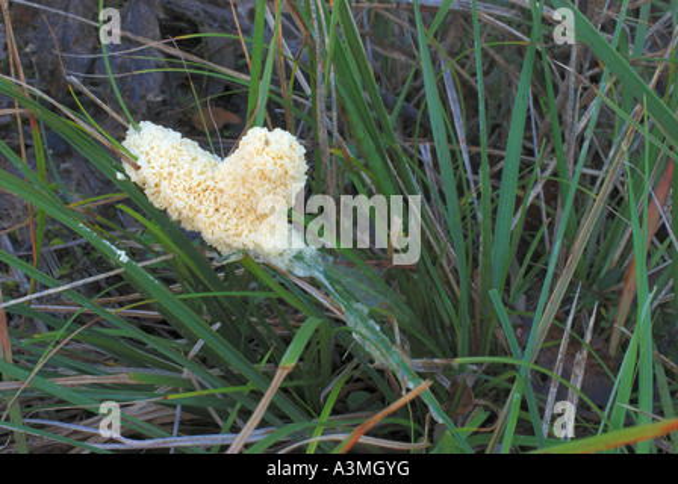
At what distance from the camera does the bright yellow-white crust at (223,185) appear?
Approx. 9.9 in.
